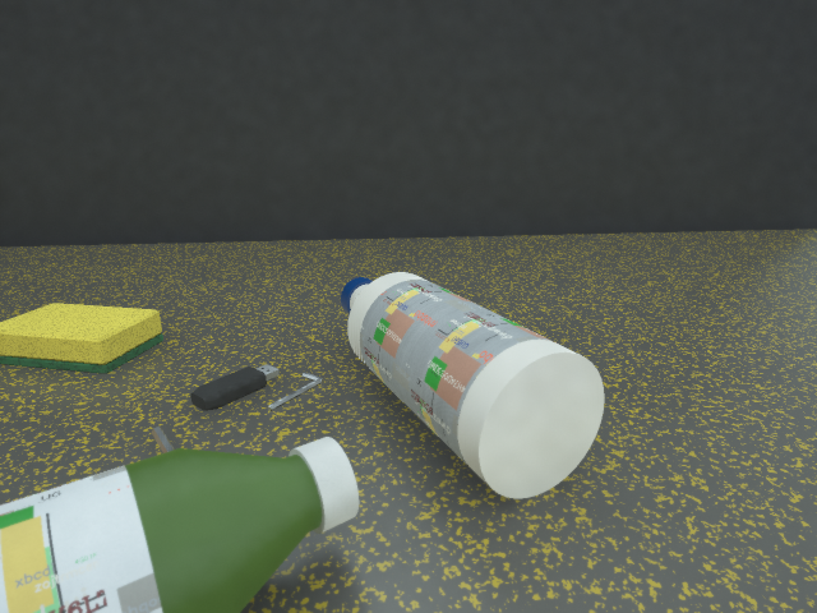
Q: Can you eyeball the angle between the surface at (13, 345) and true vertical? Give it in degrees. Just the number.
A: 0
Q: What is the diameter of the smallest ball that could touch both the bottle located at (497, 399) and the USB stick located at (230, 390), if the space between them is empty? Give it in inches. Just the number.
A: 1.9
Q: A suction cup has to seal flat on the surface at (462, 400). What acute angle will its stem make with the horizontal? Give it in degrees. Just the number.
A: 22
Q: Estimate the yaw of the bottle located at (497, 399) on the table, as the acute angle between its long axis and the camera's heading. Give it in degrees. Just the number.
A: 27
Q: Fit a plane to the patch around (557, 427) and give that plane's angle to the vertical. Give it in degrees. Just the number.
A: 0
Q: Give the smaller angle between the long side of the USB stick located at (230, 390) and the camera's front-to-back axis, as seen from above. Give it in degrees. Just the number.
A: 37
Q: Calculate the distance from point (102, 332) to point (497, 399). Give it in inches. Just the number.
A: 10.7
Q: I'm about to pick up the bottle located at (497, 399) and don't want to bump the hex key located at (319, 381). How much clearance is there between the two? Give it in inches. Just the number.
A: 1.0
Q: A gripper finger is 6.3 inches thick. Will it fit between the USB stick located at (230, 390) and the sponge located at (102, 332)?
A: nope
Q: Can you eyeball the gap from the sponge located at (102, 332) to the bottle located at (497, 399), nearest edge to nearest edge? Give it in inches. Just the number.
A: 5.3
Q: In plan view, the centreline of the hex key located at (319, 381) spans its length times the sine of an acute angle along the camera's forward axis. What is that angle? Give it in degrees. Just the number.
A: 56
